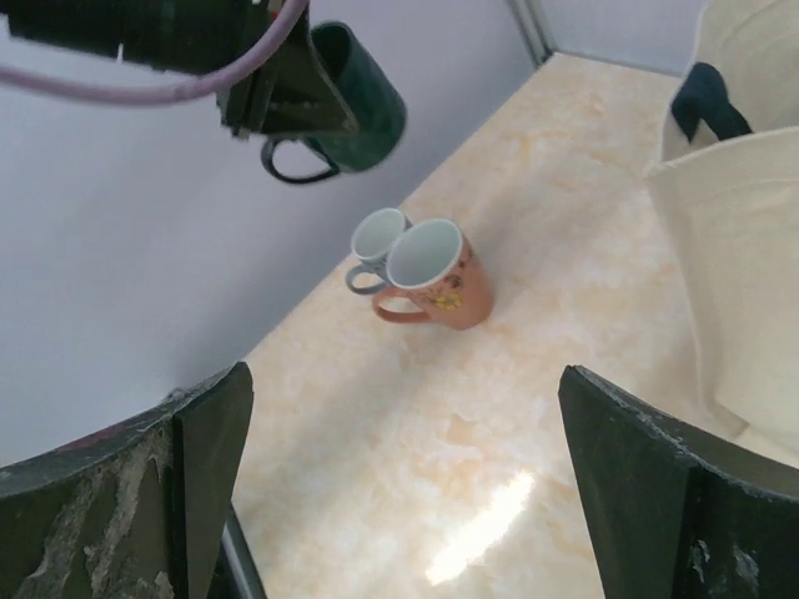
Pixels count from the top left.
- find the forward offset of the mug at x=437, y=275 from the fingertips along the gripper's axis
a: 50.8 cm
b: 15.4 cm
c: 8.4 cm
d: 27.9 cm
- d: 27.9 cm
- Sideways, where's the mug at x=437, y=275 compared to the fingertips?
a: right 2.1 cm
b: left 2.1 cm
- a: right 2.1 cm
